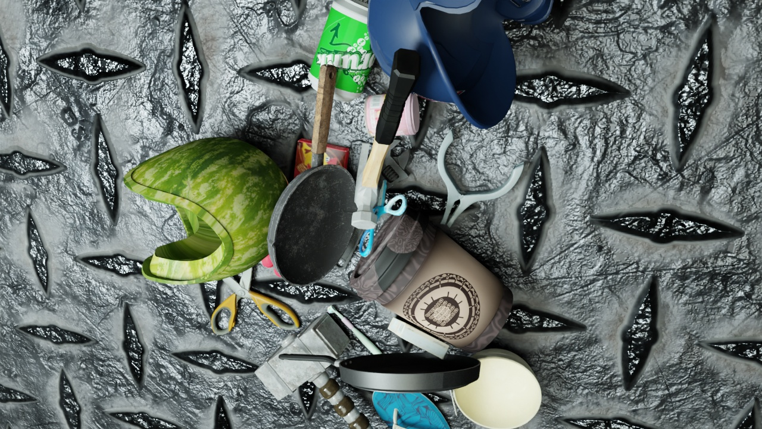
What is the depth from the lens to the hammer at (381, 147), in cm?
76.0
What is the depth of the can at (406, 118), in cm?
85.9
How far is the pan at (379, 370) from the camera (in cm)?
89.9
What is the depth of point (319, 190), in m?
0.824
